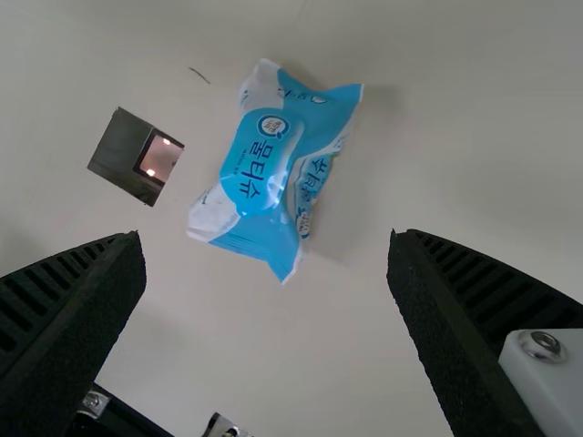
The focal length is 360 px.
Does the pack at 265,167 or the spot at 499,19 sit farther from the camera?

the spot at 499,19

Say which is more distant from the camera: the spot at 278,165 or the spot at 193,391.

the spot at 193,391

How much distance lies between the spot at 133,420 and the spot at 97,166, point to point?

22.1 cm

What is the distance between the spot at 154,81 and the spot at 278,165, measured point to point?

16.6 cm

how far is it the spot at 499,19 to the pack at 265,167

21.1 cm

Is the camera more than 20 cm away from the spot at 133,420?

yes

